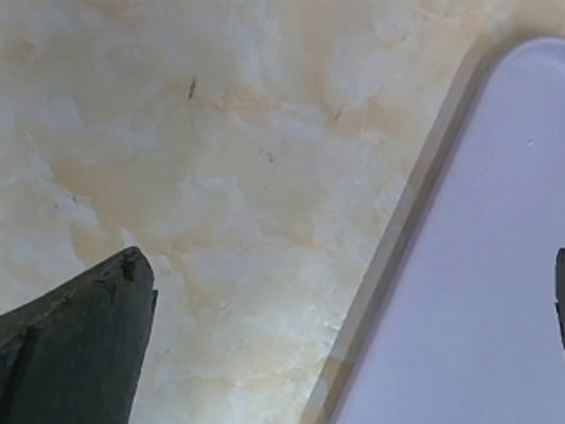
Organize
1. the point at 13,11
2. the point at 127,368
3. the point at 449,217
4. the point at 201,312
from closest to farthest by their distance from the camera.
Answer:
the point at 127,368, the point at 13,11, the point at 201,312, the point at 449,217

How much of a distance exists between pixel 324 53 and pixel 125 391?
0.532ft

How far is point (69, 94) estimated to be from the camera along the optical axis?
239 mm

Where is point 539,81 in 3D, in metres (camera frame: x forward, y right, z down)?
(0.284, 0.110, -0.056)

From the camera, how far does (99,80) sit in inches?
9.50

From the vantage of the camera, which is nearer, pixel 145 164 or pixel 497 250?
pixel 145 164

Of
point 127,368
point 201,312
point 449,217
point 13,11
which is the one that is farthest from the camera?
point 449,217

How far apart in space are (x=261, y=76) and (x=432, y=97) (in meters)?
0.071

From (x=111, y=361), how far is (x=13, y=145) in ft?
0.432

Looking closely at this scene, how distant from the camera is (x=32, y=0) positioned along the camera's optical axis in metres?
0.233

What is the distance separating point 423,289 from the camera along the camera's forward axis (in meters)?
0.278

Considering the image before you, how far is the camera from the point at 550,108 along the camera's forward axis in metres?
0.286

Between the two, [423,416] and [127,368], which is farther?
[423,416]

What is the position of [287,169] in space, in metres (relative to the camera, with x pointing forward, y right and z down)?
(0.261, 0.002, -0.016)

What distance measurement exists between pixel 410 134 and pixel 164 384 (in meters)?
0.133

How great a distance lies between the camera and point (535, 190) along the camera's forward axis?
0.946ft

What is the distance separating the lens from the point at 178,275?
0.835 ft

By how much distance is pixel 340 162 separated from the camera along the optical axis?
0.874 ft

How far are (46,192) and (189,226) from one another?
4.9 centimetres

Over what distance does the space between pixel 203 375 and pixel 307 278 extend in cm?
5.2

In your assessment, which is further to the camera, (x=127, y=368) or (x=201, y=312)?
(x=201, y=312)

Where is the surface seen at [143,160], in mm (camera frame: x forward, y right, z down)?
(247, -48, -18)

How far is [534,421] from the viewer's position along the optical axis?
0.977ft
